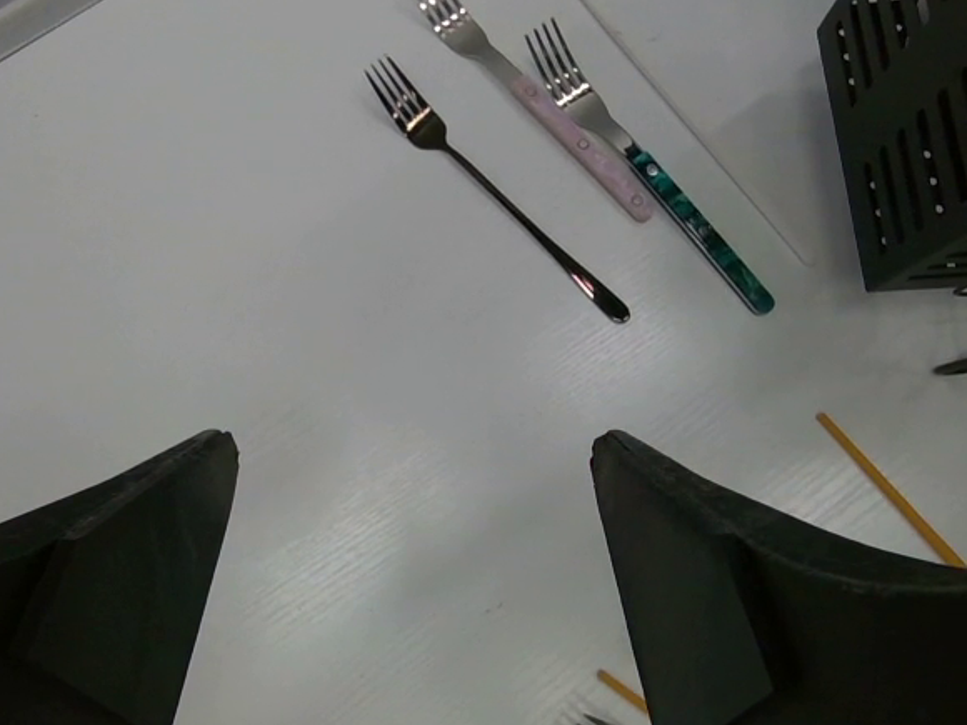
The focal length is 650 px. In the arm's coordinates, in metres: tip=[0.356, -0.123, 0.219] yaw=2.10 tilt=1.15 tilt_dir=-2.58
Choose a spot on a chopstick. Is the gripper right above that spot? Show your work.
Chopstick: pixel (927, 534)
Spot straight below the gripper: (453, 499)
Gap right in the image ≈ 0.247 m
Gap up in the image ≈ -0.020 m
Image right, in the arm's axes = (cos(yaw), sin(yaw)) = (cos(2.10), sin(2.10)) = (-0.505, 0.863)
Image up, in the arm's axes = (-sin(yaw), cos(yaw)) = (-0.863, -0.505)
Move = gap right · image right + gap up · image up = 0.247 · (-0.505, 0.863) + (-0.020) · (-0.863, -0.505) = (-0.107, 0.223) m
Goal = tip + move = (0.356, -0.123) + (-0.107, 0.223) = (0.249, 0.100) m
Length of the move = √((-0.107)² + 0.223²) = 0.247 m
Lined up (within 0.02 m)? 0.247 ≥ 0.02, so no
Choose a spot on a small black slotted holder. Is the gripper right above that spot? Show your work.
Small black slotted holder: pixel (894, 30)
Spot straight below the gripper: (453, 499)
Gap right in the image ≈ 0.205 m
Gap up in the image ≈ 0.198 m
Image right, in the arm's axes = (cos(yaw), sin(yaw)) = (cos(2.10), sin(2.10)) = (-0.505, 0.863)
Image up, in the arm's axes = (-sin(yaw), cos(yaw)) = (-0.863, -0.505)
Move = gap right · image right + gap up · image up = 0.205 · (-0.505, 0.863) + 0.198 · (-0.863, -0.505) = (-0.274, 0.077) m
Goal = tip + move = (0.356, -0.123) + (-0.274, 0.077) = (0.082, -0.046) m
Length of the move = √((-0.274)² + 0.077²) = 0.285 m
Lined up (within 0.02 m)? 0.285 ≥ 0.02, so no
